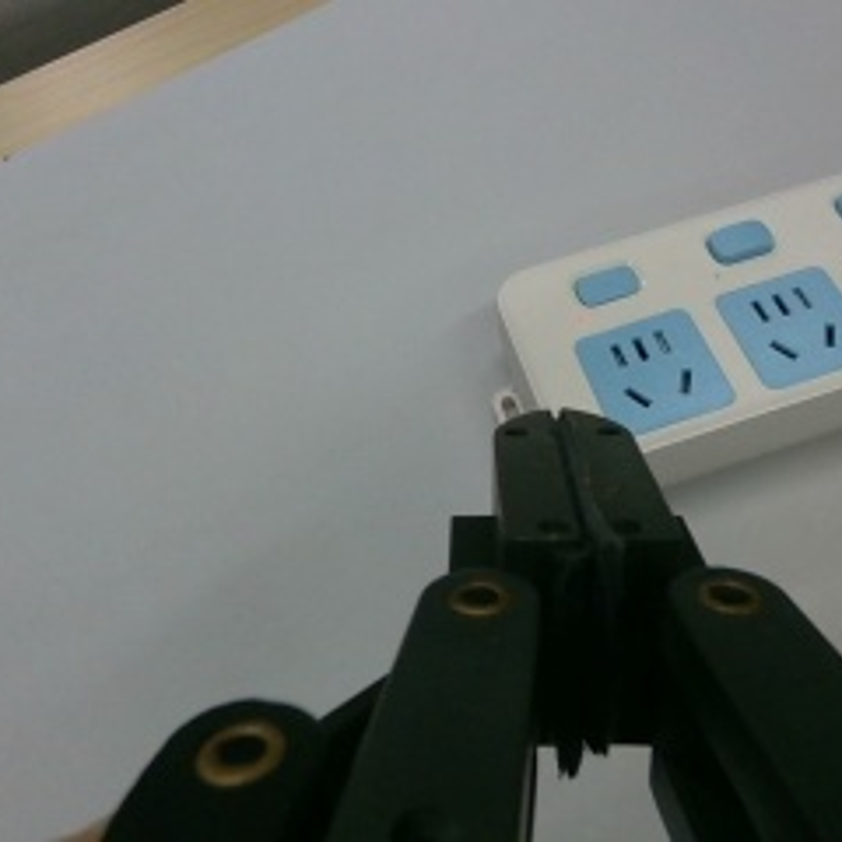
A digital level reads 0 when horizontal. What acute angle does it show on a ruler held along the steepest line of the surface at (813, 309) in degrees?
3°
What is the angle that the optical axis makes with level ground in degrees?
57°
